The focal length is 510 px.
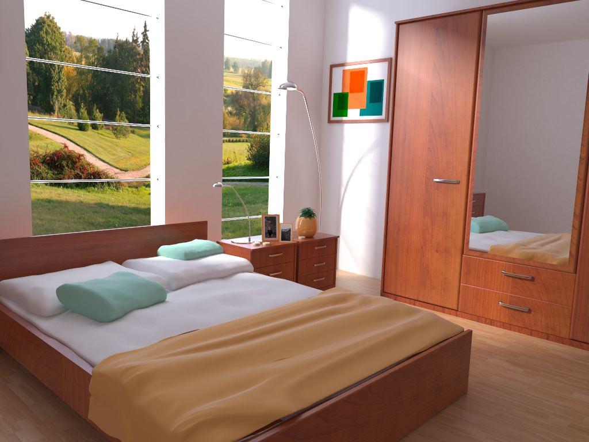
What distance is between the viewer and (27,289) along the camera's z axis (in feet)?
7.87

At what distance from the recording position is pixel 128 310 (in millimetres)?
2270

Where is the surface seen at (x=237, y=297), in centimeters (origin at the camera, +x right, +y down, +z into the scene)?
(-29, 39, 261)

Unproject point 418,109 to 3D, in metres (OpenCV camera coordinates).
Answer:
(0.85, -0.77, 3.52)

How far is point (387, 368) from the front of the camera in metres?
1.88

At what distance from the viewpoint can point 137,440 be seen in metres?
1.54

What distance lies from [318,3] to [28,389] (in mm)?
3777

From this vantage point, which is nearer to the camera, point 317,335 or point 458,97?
point 317,335

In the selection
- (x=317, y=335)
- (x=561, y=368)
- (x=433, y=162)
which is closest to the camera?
(x=317, y=335)

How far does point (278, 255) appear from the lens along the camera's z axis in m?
3.50

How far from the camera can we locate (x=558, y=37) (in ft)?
9.43

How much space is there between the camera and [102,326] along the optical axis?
2.13m

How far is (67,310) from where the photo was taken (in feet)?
7.60

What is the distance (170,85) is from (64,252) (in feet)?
4.50

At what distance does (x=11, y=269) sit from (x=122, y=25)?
3487 mm

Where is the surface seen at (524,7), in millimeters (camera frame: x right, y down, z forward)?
(1348, -1250, 2992)

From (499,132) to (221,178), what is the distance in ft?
6.63

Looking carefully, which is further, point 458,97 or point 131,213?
point 131,213

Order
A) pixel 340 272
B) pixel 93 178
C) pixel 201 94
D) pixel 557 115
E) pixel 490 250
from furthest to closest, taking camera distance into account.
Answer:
1. pixel 93 178
2. pixel 340 272
3. pixel 201 94
4. pixel 490 250
5. pixel 557 115

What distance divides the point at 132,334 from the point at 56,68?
12.7ft

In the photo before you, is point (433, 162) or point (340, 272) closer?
point (433, 162)

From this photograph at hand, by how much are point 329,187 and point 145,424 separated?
3419 mm

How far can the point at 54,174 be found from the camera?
5074 mm
